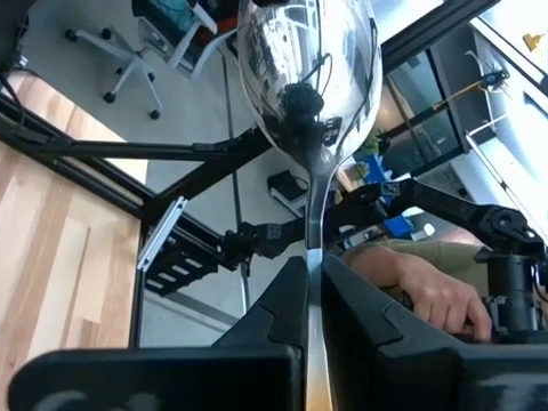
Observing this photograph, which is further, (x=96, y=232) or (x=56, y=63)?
(x=56, y=63)

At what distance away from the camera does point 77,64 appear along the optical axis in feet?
7.100

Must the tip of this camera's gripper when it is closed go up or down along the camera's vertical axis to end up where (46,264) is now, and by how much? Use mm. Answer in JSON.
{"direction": "down", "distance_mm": 64}

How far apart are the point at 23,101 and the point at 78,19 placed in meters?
2.206

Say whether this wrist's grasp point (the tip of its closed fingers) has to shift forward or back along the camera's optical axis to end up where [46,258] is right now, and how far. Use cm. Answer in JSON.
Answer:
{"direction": "forward", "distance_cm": 42.1}

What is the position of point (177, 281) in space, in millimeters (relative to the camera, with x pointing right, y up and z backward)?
(-234, -184, -897)

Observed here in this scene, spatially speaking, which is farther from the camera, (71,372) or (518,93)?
(518,93)

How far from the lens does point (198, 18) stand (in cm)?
210.3

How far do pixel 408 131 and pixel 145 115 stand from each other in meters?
3.356

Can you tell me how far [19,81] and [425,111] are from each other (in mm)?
4695

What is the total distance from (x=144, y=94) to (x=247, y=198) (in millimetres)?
1237

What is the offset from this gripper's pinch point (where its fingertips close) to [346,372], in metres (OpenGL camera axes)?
(0.003, -0.014, 0.034)

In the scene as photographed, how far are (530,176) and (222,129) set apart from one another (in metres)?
3.754

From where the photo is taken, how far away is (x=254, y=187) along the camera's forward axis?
3640 millimetres

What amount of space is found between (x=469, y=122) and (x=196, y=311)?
426.4 cm

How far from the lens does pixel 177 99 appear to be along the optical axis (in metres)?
3.069

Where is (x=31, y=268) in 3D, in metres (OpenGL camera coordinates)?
(-0.332, -0.087, -0.505)

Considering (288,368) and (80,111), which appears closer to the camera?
(288,368)

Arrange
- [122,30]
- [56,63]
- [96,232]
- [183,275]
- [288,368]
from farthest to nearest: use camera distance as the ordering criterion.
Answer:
[122,30] > [56,63] > [183,275] > [96,232] > [288,368]

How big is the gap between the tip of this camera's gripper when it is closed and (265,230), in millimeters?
771

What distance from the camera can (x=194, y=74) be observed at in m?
2.344

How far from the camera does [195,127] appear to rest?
3.116 metres

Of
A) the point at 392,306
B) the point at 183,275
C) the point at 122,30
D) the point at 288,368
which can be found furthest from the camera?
the point at 122,30

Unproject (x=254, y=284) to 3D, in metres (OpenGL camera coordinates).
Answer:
(-0.145, -0.577, -2.688)

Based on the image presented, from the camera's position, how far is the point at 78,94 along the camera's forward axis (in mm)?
2044

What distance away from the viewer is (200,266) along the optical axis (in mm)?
878

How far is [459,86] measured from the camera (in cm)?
453.8
